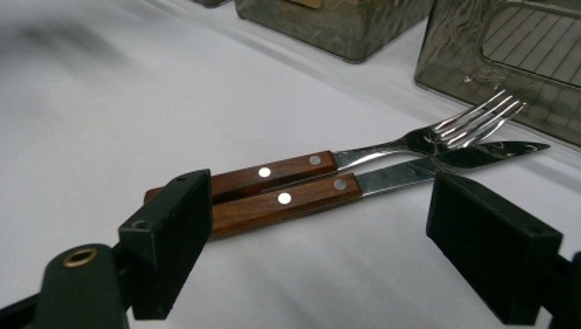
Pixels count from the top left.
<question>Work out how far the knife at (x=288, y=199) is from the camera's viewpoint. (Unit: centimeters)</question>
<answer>14.0 centimeters</answer>
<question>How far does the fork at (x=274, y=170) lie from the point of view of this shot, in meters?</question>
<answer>0.153 meters</answer>
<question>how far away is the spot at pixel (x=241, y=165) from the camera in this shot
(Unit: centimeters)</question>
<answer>16.8 centimeters</answer>
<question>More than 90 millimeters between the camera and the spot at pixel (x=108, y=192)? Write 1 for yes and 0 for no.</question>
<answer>1</answer>
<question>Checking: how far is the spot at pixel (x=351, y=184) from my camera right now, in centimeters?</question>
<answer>14.4 centimeters</answer>
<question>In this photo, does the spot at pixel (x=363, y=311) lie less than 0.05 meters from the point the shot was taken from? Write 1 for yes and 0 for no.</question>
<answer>0</answer>
